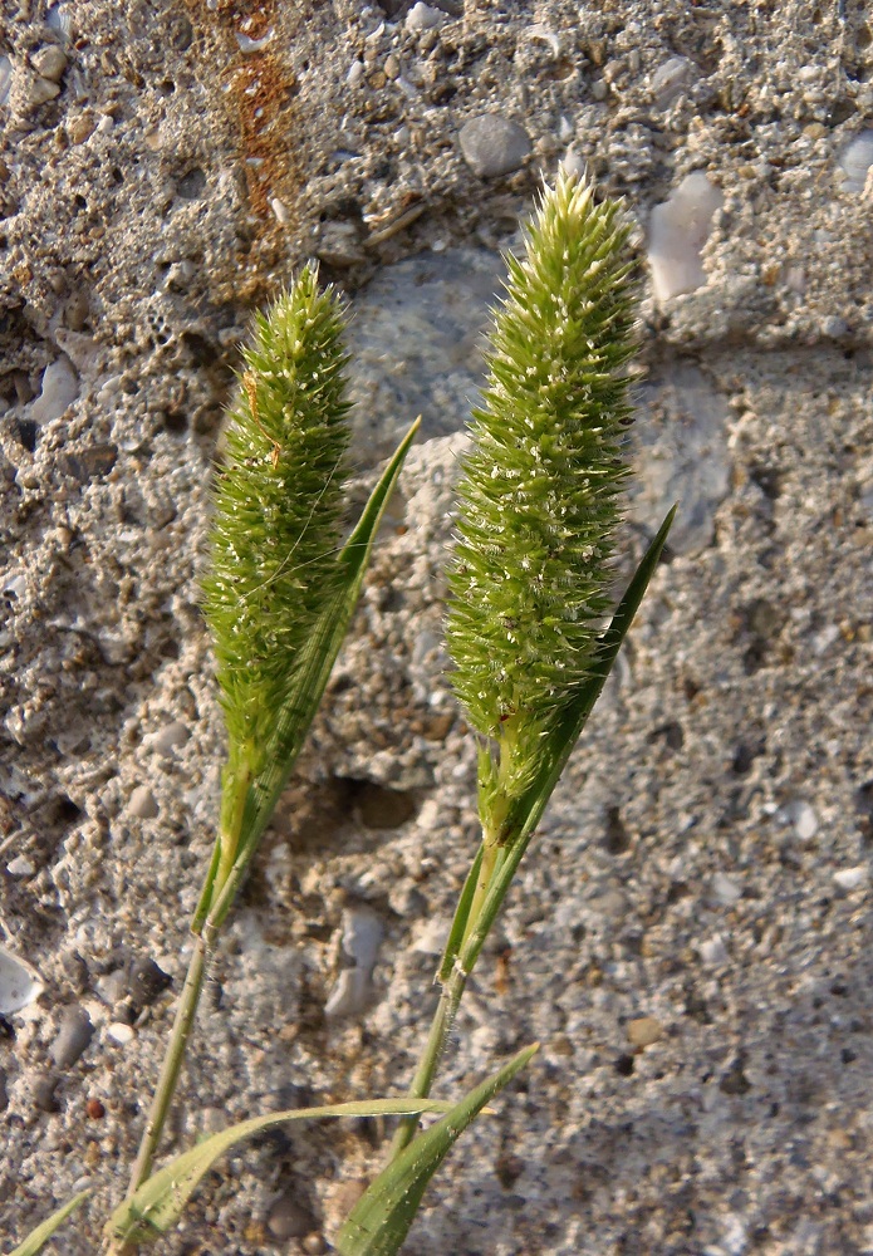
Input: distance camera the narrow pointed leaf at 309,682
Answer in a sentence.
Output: The camera is separated from the narrow pointed leaf at 309,682 by 0.084 m.
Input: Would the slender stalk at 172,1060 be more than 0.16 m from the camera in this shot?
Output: No
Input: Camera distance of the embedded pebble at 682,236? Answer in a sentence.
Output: The camera is separated from the embedded pebble at 682,236 by 0.086 m.
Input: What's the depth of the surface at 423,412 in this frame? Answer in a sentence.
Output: In camera coordinates, the surface at 423,412 has a depth of 0.090 m.
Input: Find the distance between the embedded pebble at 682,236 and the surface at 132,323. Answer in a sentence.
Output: The embedded pebble at 682,236 and the surface at 132,323 are 0.040 m apart.
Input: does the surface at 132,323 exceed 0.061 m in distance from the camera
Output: Yes
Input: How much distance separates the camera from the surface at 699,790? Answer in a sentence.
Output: In camera coordinates, the surface at 699,790 has a depth of 0.086 m.
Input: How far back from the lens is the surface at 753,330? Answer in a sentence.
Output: The distance between the camera and the surface at 753,330 comes out to 0.086 m.
